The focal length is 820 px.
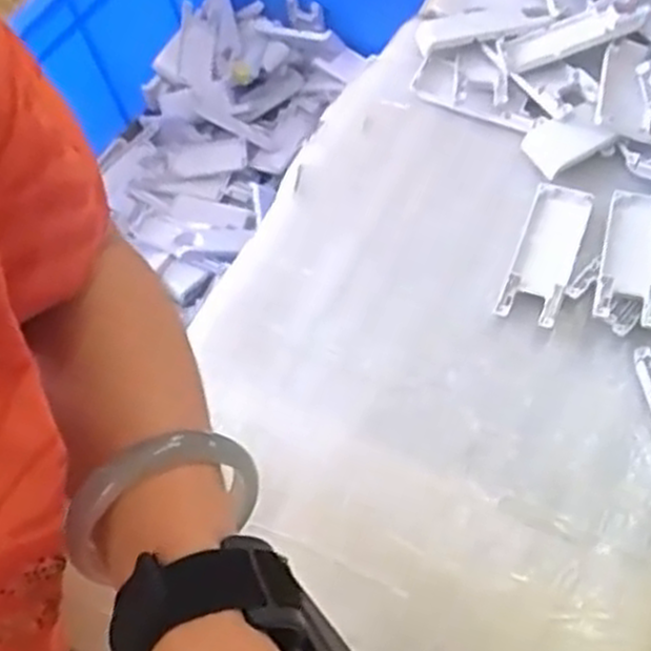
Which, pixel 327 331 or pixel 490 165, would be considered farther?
pixel 490 165

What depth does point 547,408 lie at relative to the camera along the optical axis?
491mm

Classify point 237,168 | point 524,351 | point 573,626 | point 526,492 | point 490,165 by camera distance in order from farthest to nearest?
point 237,168 → point 490,165 → point 524,351 → point 526,492 → point 573,626

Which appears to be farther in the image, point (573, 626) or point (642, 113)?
point (642, 113)

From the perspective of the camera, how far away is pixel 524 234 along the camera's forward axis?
55.1 centimetres

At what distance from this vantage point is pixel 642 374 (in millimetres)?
488

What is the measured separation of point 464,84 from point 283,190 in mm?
153

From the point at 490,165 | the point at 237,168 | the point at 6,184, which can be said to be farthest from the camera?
the point at 237,168

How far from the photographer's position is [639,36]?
57.4 cm

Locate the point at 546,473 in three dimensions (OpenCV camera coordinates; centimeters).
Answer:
(13.0, 8.7, 46.6)

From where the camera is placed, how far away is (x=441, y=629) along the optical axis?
0.43 metres

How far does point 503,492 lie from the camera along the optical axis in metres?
0.46

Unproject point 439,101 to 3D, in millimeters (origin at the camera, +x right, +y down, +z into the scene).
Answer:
(86, -166, 615)

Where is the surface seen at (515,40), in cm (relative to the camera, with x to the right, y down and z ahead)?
(14.2, -21.0, 60.8)

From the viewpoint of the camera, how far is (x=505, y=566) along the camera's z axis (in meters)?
0.44

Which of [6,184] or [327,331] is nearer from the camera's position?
[6,184]

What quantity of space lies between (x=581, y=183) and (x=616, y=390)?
0.15 metres

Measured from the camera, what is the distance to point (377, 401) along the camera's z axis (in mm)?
499

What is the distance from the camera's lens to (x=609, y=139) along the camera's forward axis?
55.4 centimetres

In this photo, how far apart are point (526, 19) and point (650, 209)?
0.596 feet

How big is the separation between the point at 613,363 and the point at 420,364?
0.402 feet

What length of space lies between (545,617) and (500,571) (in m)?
0.03

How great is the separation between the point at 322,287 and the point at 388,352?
0.07m
